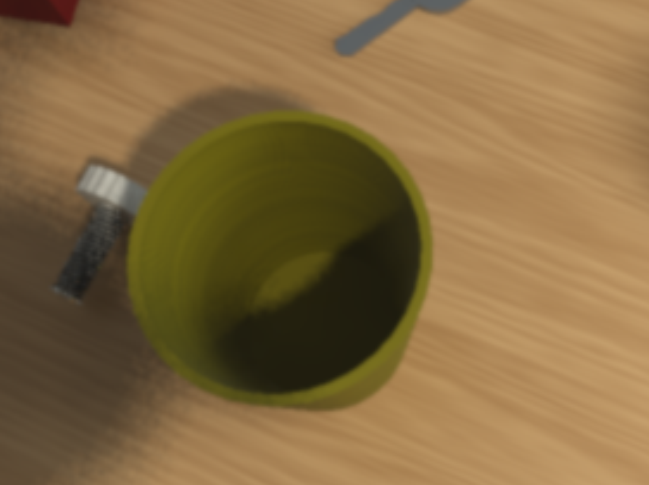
How far away from the viewer does the bolt @ 101,231 sit in cm? No need to be exact. 37 cm
What's the z-distance of the cup @ 281,262 from the camera in cm? No need to be exact. 37 cm
Tell me the distance from the camera to the surface at 421,108. Use cm. No need to be exact. 39 cm
Please give distance of the cup @ 281,262 from the surface at 421,108. Use cm. No need to be exact. 8 cm
The bolt @ 101,231 is how far from the surface at 129,395 in cm? No need to be exact. 6 cm
